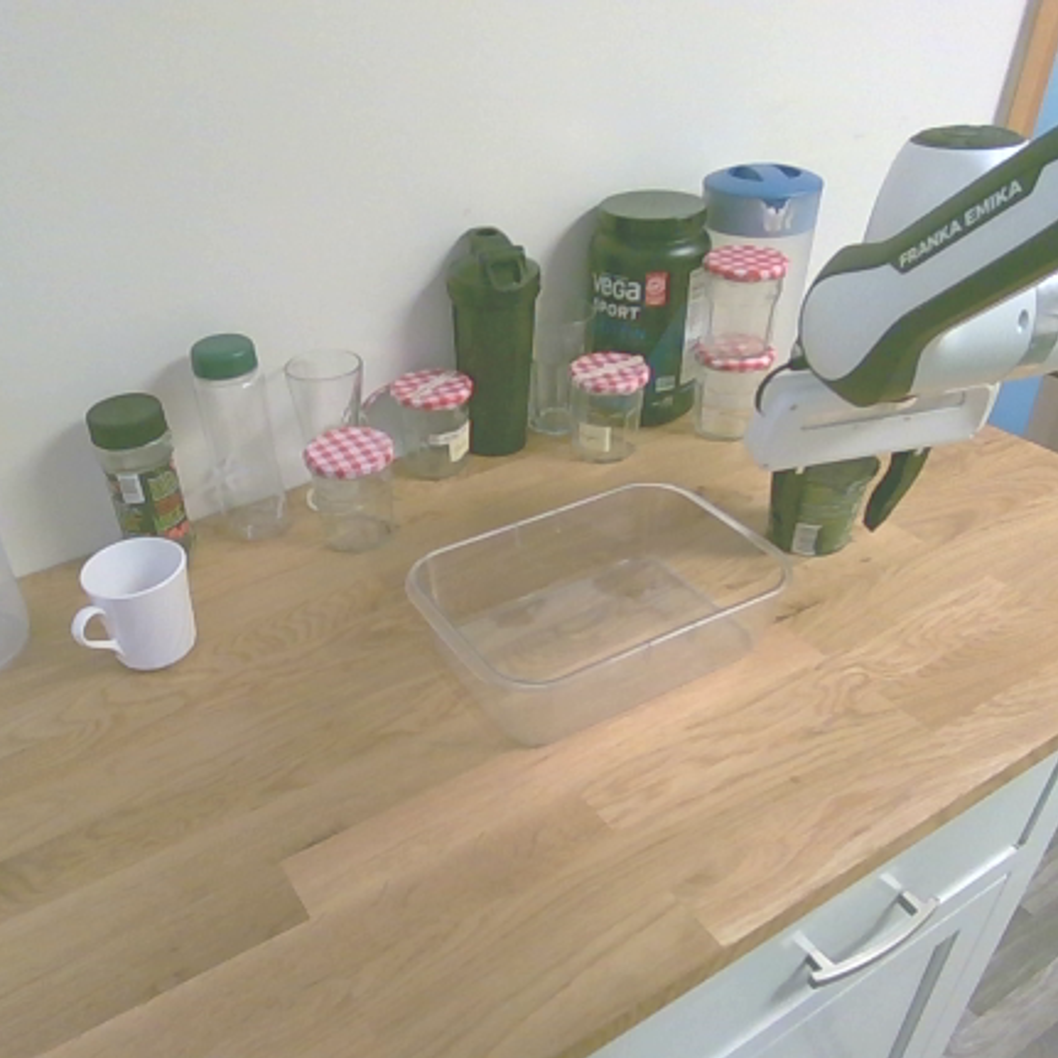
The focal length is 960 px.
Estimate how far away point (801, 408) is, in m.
0.735
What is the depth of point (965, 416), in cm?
77.2
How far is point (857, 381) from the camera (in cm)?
58.4
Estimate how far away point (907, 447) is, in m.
0.786
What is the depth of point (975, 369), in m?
0.584
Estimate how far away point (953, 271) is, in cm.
50.3
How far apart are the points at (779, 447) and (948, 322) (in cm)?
23.9
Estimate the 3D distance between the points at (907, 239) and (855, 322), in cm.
5.4
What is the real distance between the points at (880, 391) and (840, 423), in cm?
18.0
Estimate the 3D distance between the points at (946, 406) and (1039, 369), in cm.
16.7
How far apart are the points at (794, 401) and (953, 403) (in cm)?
14.5
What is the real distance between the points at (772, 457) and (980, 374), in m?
0.190
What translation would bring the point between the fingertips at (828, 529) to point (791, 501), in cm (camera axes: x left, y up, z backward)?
5.2, 2.0, 4.8
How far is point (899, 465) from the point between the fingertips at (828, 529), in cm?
8.3
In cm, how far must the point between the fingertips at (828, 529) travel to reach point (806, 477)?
9.0
